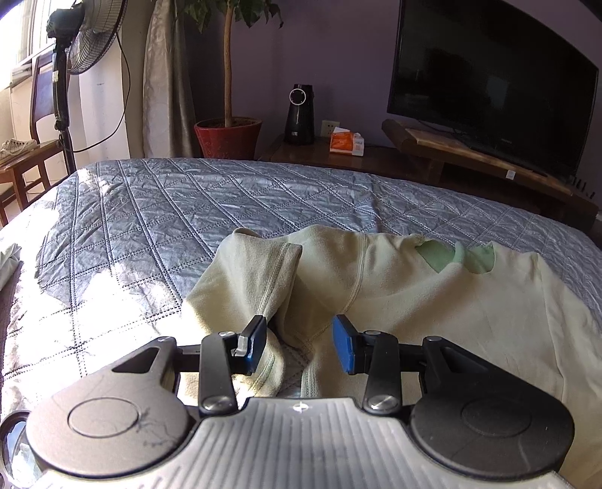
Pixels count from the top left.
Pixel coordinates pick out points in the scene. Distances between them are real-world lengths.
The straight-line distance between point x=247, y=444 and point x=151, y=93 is 119.6 centimetres.
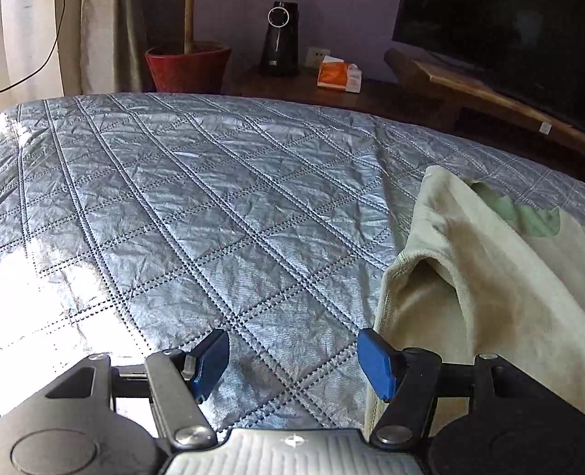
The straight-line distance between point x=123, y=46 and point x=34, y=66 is 32.3 centimetres.
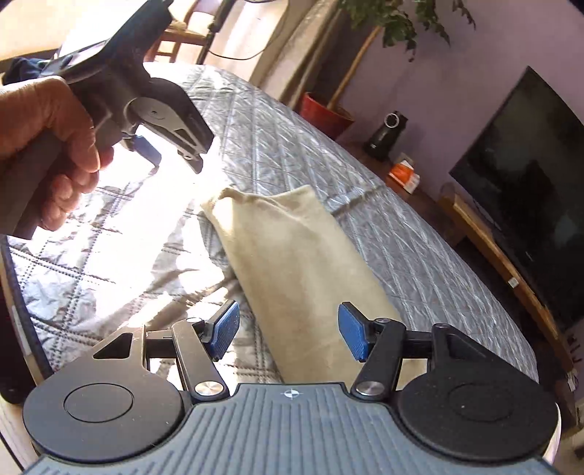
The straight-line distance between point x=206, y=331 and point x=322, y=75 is 151.6 centimetres.
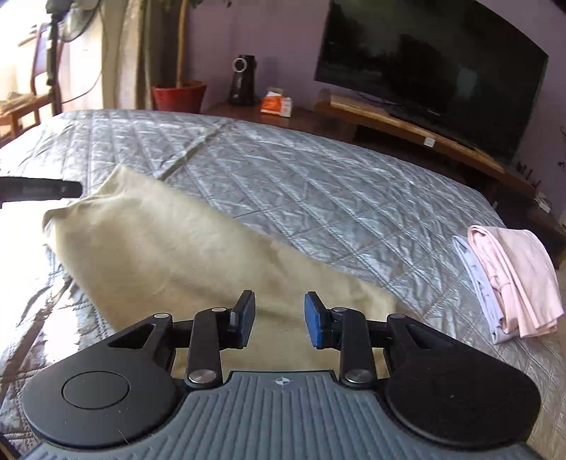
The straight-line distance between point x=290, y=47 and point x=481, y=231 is 126.5 centimetres.
